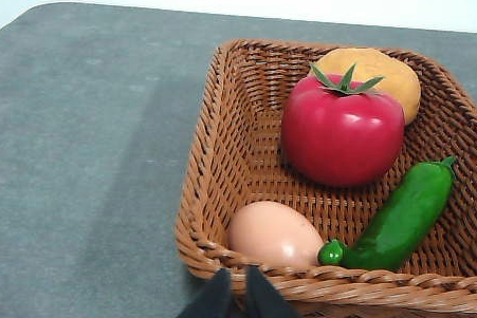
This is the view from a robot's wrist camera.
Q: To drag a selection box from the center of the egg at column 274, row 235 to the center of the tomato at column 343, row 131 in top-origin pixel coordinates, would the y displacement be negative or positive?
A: negative
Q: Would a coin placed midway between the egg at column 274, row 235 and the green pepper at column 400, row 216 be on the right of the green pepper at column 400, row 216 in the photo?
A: no
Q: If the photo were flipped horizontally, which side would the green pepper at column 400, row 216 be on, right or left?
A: left
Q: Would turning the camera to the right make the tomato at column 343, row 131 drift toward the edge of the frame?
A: no
